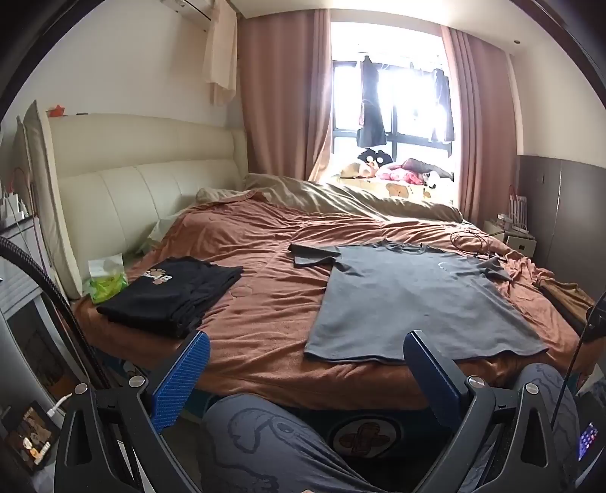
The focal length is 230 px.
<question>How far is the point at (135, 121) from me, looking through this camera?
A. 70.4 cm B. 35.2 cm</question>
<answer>A</answer>
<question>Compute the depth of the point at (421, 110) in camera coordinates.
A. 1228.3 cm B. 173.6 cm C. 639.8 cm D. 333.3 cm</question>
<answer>B</answer>
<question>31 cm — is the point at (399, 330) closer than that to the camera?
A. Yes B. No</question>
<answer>B</answer>
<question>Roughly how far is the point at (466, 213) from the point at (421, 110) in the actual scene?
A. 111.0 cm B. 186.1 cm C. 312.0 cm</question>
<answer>A</answer>
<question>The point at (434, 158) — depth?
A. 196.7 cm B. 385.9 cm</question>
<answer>A</answer>
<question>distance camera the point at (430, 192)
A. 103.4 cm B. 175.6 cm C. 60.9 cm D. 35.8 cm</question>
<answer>B</answer>
